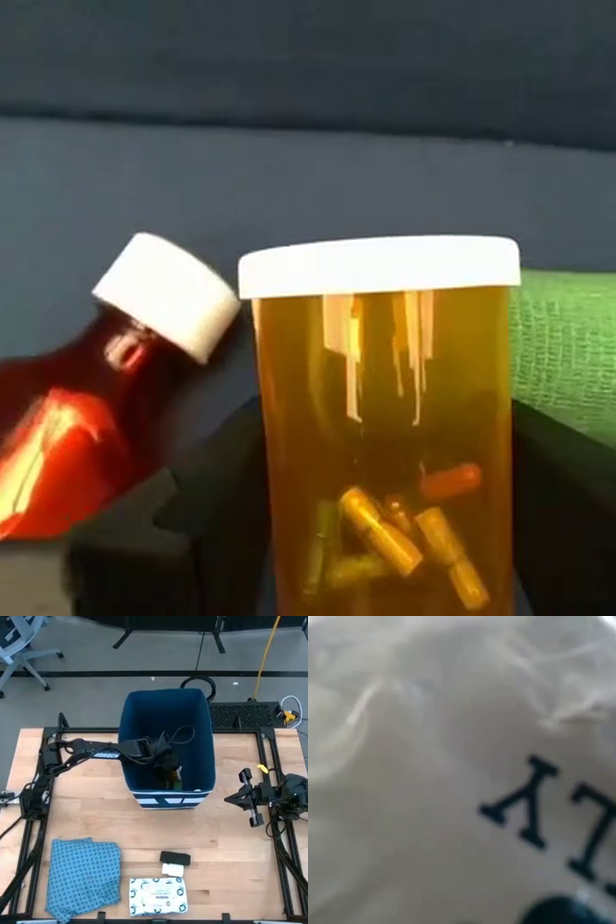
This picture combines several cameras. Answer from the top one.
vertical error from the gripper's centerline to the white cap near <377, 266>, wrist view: up 36 millimeters
